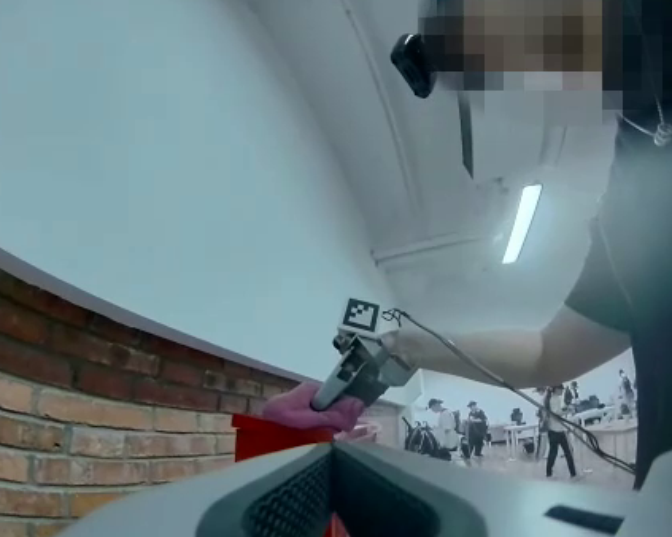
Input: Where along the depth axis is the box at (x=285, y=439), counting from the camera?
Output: 0.295 m
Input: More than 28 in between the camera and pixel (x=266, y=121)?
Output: yep
